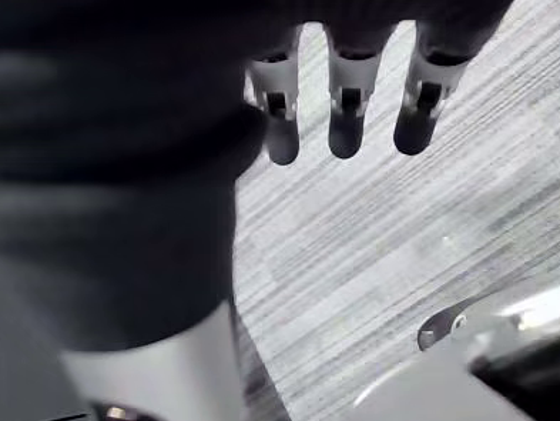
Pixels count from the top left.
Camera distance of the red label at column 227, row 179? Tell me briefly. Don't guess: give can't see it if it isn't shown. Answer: can't see it
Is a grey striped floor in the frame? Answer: Yes
